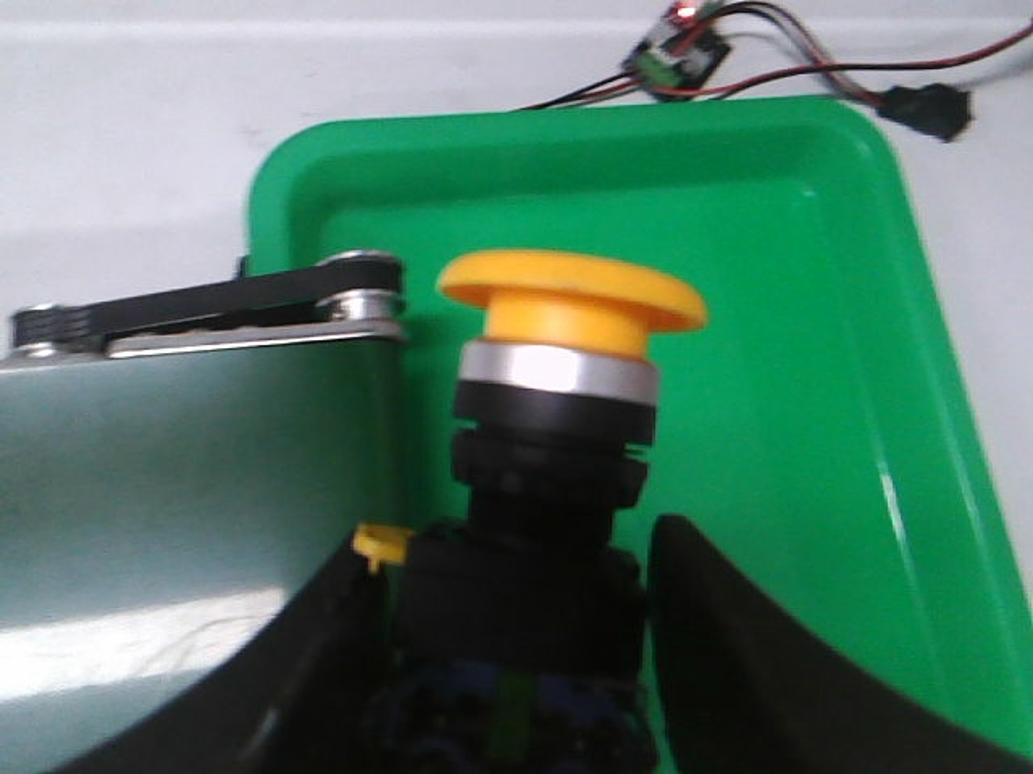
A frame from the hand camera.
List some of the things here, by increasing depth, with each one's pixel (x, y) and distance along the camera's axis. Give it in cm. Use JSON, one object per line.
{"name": "green plastic tray", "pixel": [819, 429], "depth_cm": 32.9}
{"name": "small wired circuit board", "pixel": [678, 52], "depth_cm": 36.2}

